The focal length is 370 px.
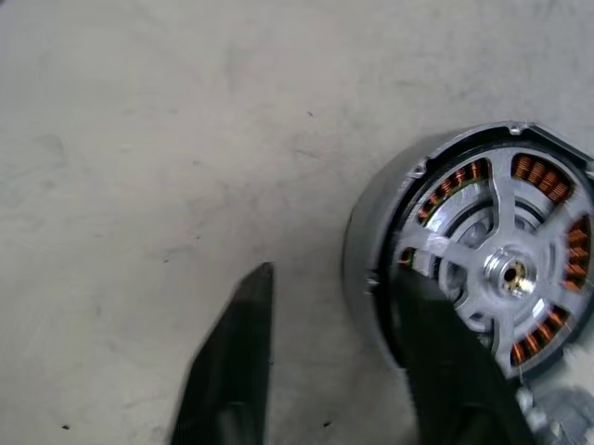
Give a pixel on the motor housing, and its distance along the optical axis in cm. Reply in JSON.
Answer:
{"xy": [367, 250], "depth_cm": 11.1}

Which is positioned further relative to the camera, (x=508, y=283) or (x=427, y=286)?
(x=508, y=283)

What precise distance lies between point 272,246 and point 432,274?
0.05 meters

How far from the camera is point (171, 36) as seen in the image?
4.27 inches

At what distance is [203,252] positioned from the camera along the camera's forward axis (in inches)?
4.57

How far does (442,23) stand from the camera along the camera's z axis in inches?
5.36

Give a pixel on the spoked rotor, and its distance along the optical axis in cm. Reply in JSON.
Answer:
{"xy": [510, 272], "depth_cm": 12.1}

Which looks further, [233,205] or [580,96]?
[580,96]

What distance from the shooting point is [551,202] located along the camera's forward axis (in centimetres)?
12.5

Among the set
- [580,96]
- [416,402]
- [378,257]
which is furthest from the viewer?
[580,96]

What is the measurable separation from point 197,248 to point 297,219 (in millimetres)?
34

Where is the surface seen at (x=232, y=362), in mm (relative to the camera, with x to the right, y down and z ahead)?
(-10, 24, 65)

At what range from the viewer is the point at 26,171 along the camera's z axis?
3.97 inches

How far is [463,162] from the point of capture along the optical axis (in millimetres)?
116

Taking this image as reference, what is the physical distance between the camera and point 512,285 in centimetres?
12.1

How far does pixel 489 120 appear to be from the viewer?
0.14 metres

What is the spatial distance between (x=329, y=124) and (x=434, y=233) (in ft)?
0.17

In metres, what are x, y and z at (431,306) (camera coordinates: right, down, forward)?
(0.030, 0.017, 0.078)

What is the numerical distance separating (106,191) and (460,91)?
0.13 m
